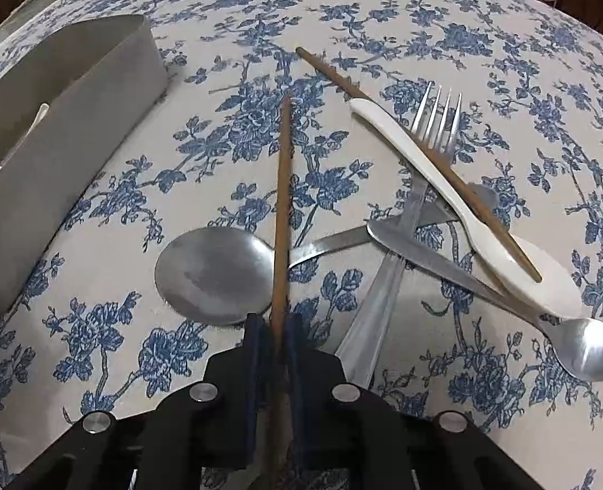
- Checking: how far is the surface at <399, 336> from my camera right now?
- Roughly 12.8 cm
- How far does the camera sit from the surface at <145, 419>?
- Roughly 6.9 cm
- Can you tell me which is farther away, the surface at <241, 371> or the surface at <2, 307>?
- The surface at <2, 307>
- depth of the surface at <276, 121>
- Roughly 18.6 cm
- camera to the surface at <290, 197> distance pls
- Roughly 16.1 cm
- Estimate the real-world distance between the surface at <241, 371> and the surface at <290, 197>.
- Roughly 9.2 cm
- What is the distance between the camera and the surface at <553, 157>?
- Roughly 17.1 cm
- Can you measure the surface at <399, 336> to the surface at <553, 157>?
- Roughly 15.9 cm
